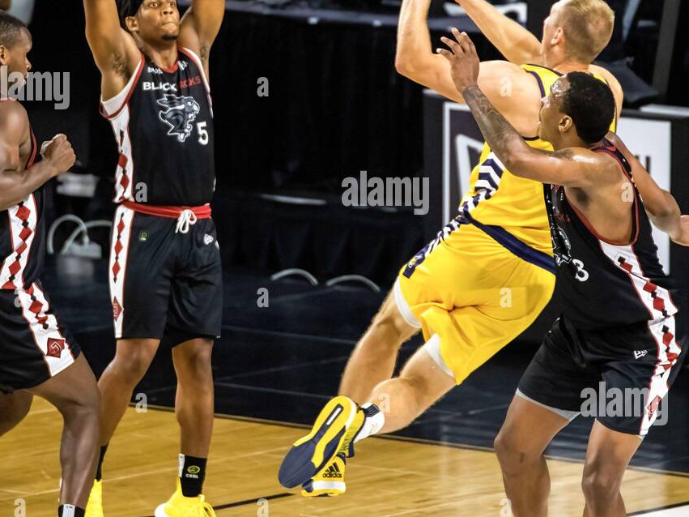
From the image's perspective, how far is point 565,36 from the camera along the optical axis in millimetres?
12266

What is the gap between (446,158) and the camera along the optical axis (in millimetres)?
18836

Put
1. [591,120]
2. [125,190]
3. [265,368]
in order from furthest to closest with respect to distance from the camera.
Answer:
[265,368], [125,190], [591,120]

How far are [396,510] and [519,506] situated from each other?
6.83 feet

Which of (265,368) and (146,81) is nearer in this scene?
(146,81)

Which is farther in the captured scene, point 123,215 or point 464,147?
point 464,147

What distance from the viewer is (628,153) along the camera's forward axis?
1110cm

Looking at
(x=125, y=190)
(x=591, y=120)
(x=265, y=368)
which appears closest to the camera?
(x=591, y=120)

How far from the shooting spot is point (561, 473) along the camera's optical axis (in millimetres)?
14542

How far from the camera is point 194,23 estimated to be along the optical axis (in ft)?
42.5

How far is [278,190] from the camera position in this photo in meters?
22.5

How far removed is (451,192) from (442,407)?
2.25 m

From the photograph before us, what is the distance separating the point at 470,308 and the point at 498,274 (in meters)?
0.20

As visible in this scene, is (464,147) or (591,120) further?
(464,147)

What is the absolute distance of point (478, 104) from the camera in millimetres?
11042

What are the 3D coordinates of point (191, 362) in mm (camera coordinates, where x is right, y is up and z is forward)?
(-557, -379, 12715)

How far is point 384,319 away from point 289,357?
5721 millimetres

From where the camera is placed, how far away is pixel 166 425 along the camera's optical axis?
16.2m

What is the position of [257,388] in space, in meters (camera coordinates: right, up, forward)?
(-0.44, -0.65, 17.51)

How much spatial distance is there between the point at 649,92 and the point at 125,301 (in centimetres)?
601

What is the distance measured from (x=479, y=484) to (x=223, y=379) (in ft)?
12.9

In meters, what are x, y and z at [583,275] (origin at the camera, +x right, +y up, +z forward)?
(0.75, -0.05, 10.99)

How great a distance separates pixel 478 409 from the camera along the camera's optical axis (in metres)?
16.7
